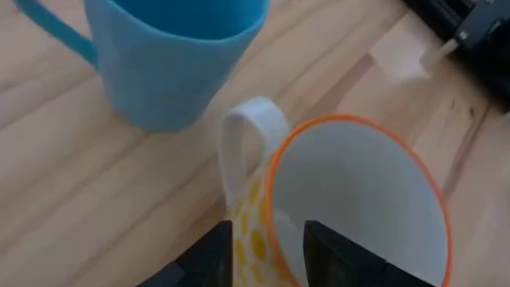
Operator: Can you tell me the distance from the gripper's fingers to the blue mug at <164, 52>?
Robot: 9.3 centimetres.
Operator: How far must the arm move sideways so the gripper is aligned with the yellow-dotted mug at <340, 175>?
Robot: 3.6 centimetres to the right.
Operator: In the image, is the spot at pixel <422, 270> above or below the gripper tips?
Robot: Below.
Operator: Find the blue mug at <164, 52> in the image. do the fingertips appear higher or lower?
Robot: Lower.
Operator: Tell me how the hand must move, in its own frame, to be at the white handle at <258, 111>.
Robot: 0.4 centimetres to the left, 3.6 centimetres up, 4.7 centimetres forward.
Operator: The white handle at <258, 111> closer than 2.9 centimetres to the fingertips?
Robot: No.
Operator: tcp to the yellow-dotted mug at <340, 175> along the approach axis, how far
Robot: 5.1 centimetres.
